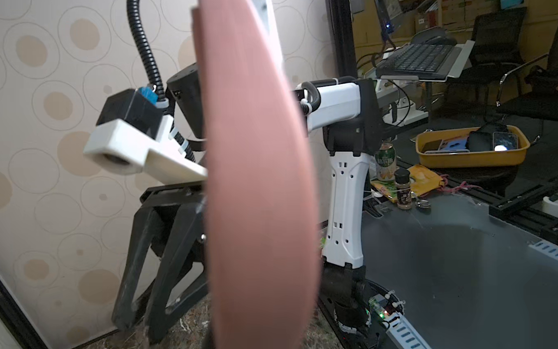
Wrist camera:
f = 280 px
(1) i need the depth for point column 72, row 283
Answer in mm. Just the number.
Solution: 683
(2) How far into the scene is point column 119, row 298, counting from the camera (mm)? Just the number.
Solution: 178
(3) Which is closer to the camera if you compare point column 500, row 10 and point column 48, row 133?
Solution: point column 48, row 133
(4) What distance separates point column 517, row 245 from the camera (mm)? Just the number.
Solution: 688
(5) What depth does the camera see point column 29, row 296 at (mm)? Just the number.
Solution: 653
